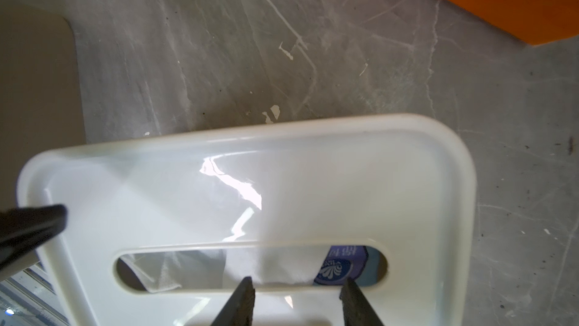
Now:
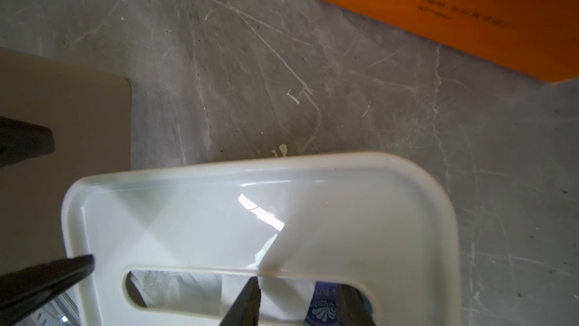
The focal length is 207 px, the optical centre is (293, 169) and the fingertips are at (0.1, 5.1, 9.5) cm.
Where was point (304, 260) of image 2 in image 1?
[310, 225]
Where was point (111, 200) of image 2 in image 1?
[81, 178]
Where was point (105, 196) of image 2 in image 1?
[73, 175]
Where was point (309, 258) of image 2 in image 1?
[316, 223]
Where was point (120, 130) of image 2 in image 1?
[67, 88]
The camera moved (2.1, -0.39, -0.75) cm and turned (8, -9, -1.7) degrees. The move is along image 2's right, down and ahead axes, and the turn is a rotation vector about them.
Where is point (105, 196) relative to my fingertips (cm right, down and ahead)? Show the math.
Same point in image 1: (73, 175)
Lens distortion: small
Corrected for the turn = (73, 175) rotated by (-8, 9, 1.7) degrees = (130, 196)
Disparity in x = 130 - 105 = 25 px
Pixels from centre = 130 - 293 = -163 px
Depth = (focal length * move right - pixels from centre * move ahead) / disparity = (207 * 2.1 - (-163) * (-0.75)) / 25 = (434.7 - 122.25) / 25 = 312.45 / 25 = 12.5 cm
Right of the camera = (x - centre x) * depth / focal length = (105 - 293) * 12.5 / 207 = -11.4 cm
Down from the camera = (y - centre y) * depth / focal length = (196 - 169) * 12.5 / 207 = 1.6 cm
Offset = (right, down, depth) - fingertips = (-11.4, 1.6, 12.5) - (0.1, 5.1, 9.5) = (-11.5, -3.5, 3.0) cm
Between the fingers? no
